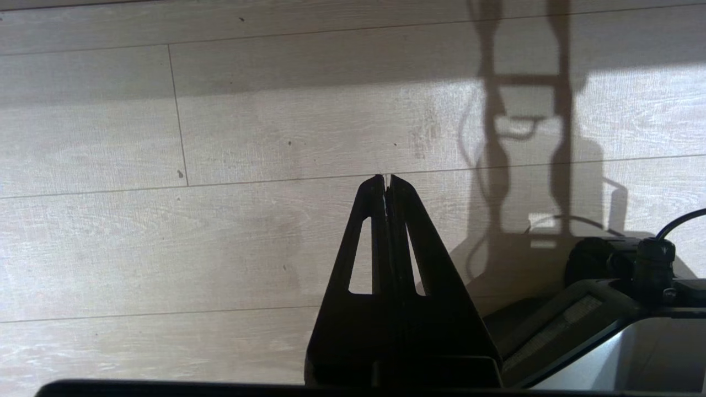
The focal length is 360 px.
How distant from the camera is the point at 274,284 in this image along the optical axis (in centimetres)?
54.5

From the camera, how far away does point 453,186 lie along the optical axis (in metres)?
0.513

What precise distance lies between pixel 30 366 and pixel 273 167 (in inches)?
20.79

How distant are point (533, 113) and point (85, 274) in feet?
2.309

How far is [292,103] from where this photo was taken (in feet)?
1.620

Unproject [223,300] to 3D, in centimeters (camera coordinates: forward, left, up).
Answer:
(55.1, 20.4, -15.5)

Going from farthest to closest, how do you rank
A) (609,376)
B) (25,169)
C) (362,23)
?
1. (25,169)
2. (362,23)
3. (609,376)

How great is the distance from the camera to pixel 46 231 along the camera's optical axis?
53.4cm

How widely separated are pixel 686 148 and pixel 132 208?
31.28 inches

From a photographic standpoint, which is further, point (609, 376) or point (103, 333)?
point (103, 333)

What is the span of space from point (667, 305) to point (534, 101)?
0.296m

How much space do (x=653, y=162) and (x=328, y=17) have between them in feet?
1.615

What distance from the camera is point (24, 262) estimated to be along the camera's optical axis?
54.5 centimetres

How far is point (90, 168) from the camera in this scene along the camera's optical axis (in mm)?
515

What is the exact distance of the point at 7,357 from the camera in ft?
1.888

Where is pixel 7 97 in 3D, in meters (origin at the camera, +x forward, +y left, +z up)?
(0.498, 0.486, 0.142)

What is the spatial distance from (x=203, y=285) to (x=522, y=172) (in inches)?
19.66

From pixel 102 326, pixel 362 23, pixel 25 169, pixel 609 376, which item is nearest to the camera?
pixel 609 376

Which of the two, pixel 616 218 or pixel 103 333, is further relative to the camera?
pixel 103 333

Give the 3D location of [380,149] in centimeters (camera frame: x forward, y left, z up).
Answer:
(50.4, -3.5, 7.1)

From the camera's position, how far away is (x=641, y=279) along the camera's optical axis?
0.320 m

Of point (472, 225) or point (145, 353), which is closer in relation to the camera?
point (472, 225)

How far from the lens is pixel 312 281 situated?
542 mm
